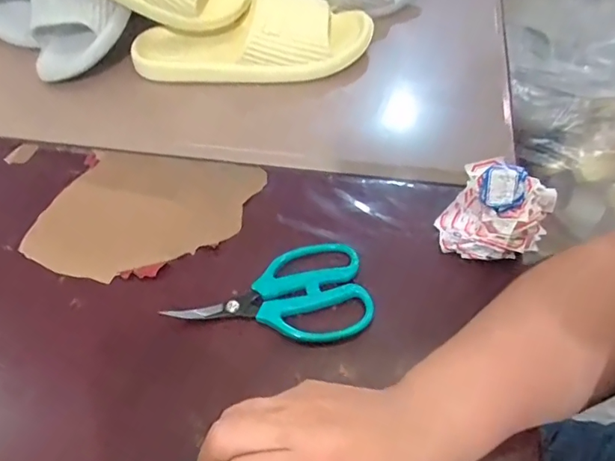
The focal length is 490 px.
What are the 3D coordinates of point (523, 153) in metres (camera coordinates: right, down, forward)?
(0.438, -0.156, 0.990)

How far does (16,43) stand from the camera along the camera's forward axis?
0.586 meters

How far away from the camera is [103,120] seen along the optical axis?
58.8 cm

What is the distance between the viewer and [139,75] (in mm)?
557

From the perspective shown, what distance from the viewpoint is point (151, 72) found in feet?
1.800

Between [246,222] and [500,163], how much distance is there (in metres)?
0.217

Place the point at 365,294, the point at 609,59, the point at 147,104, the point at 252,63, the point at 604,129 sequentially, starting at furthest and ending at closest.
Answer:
the point at 604,129 → the point at 609,59 → the point at 147,104 → the point at 252,63 → the point at 365,294

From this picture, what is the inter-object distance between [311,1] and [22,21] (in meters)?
0.339

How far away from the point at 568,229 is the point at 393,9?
2.410 ft

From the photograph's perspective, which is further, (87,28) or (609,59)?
(609,59)

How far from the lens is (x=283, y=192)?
442mm

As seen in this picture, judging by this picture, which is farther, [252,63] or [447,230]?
[252,63]

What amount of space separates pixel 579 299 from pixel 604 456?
0.215 metres

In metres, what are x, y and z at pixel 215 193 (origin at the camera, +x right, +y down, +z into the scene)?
(-0.085, -0.034, 0.451)

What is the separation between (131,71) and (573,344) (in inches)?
20.17

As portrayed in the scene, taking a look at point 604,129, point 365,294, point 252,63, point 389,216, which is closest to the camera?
point 365,294

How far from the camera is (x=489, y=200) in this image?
1.256 ft

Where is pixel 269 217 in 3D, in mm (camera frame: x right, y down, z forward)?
(-34, -12, 434)

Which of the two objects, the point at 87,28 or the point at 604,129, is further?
the point at 604,129

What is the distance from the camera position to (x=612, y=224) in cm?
105.9

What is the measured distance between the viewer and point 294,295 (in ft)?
1.232

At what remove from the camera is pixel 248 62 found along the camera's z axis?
0.520m

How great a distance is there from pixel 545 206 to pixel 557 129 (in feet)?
2.216
